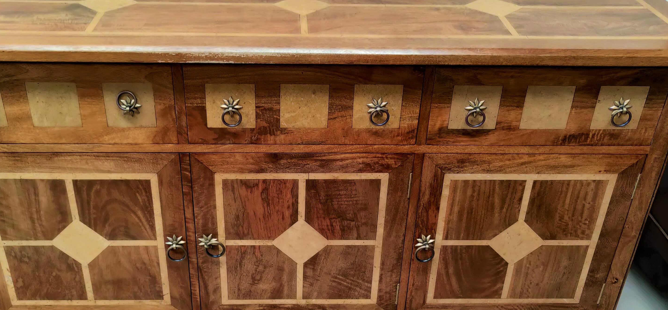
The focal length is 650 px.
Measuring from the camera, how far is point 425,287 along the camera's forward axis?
1806 mm

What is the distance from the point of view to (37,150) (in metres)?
1.50

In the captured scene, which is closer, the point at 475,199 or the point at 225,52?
the point at 225,52

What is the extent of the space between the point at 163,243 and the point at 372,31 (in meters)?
0.76

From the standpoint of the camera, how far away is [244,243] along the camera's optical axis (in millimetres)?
1695

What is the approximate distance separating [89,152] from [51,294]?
1.58 ft

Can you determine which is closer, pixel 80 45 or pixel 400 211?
pixel 80 45

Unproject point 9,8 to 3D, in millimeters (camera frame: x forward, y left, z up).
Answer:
(1550, 783, 353)

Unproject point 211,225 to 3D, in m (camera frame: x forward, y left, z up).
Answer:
(1.66, 0.31, -0.18)

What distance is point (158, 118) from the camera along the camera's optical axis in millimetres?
1483

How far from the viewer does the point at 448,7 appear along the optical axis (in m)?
1.70

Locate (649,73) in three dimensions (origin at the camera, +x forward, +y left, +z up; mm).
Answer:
(1518, -708, 182)

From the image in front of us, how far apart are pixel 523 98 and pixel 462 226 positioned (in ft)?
1.23

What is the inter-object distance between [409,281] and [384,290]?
0.24ft

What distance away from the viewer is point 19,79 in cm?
141

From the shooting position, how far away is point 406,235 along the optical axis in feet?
5.61

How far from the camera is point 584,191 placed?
5.50 feet

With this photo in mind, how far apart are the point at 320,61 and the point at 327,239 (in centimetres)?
52

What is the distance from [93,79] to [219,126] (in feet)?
0.97

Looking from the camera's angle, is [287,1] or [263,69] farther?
[287,1]

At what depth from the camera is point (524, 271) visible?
180 centimetres
